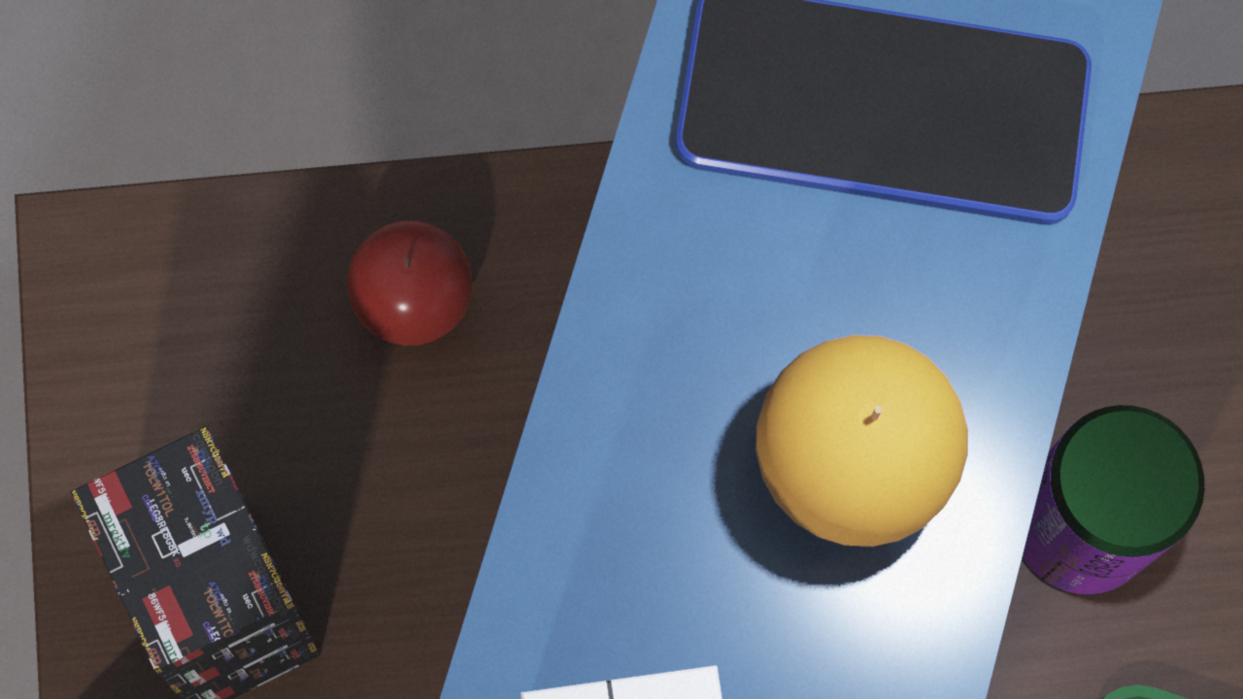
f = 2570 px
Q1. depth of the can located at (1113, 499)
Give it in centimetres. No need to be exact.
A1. 122 cm

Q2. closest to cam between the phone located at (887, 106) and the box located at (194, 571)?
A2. The phone

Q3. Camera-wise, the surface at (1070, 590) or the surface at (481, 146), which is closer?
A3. The surface at (1070, 590)

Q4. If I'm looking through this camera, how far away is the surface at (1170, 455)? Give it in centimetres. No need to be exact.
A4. 122 cm

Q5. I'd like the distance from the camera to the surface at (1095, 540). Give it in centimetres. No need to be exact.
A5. 121 cm

